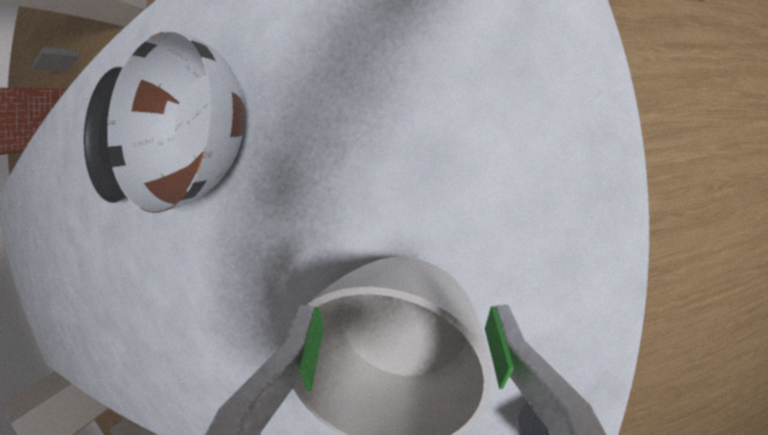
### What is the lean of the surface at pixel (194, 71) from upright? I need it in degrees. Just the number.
40

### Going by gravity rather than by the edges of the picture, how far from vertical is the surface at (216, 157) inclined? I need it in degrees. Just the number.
4

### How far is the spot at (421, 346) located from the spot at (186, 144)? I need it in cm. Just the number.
31.4

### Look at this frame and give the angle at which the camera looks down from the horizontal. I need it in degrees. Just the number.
72

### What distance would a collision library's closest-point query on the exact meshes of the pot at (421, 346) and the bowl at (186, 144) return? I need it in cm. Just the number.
12.3

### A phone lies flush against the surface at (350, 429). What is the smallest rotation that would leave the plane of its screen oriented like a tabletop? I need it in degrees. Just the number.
88

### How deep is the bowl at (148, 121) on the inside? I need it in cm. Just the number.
7.4

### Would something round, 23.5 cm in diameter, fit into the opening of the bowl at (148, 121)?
No

